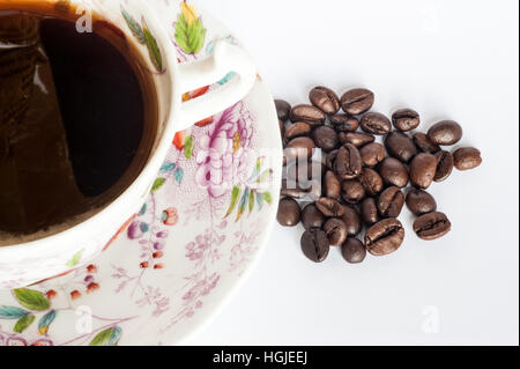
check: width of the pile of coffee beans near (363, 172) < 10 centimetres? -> yes
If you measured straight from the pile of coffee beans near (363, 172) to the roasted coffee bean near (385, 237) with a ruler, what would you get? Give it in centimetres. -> about 2.4 centimetres
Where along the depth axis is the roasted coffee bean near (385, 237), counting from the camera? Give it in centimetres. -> about 29.9 centimetres
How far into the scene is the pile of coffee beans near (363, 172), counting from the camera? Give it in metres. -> about 0.306 metres
